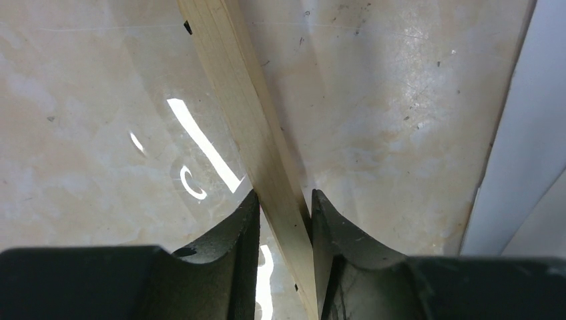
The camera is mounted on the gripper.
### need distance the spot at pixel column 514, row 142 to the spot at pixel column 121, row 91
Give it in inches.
~8.1in.

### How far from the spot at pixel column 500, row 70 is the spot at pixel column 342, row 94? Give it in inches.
~2.9in.

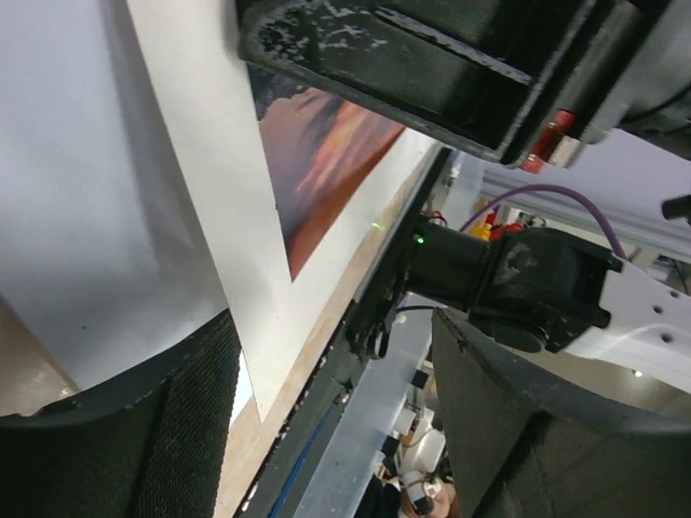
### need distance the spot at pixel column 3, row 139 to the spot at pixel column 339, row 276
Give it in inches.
~8.3in.

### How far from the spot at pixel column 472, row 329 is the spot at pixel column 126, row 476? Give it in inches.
~3.4in.

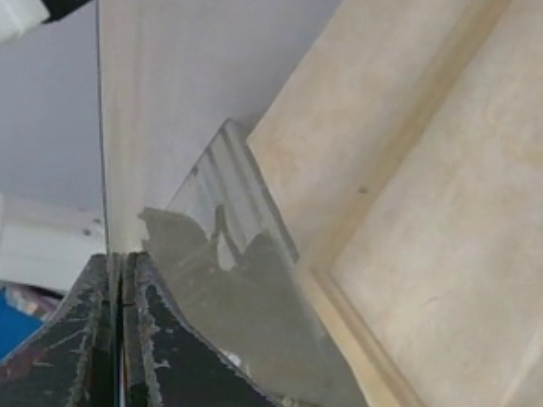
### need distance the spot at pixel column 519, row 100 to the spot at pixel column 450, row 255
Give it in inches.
~4.5in.

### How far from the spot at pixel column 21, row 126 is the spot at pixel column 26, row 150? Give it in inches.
~1.2in.

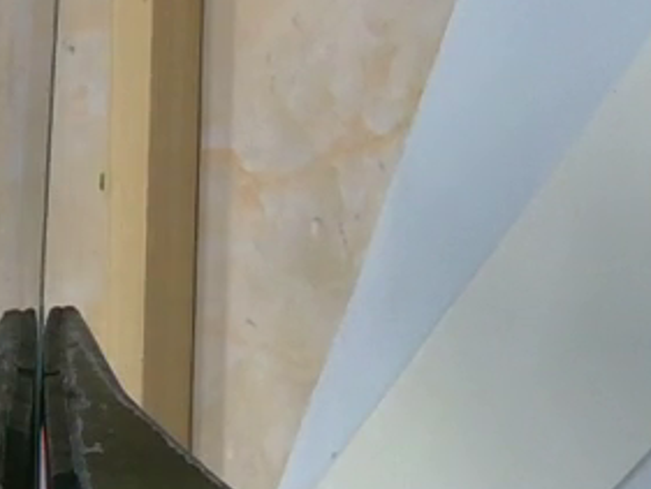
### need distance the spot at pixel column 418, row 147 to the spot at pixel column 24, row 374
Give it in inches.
~4.0in.

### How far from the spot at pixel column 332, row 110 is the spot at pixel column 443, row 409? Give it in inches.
~2.4in.

